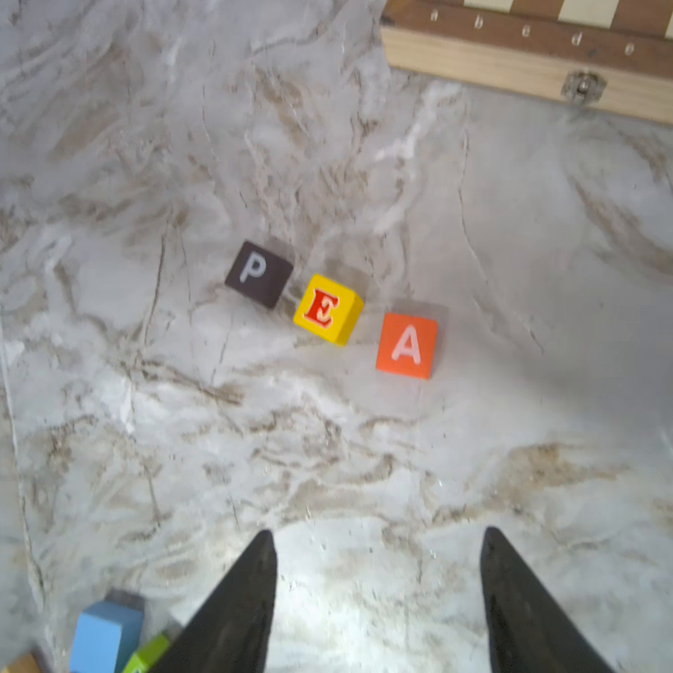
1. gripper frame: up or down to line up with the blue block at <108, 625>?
Shift down.
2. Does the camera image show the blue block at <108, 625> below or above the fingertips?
The blue block at <108, 625> appears below the fingertips in the camera image.
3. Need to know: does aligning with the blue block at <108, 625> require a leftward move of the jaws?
Yes
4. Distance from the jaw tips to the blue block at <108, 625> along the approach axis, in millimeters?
Something like 56mm.
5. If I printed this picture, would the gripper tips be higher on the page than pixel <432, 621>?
Yes.
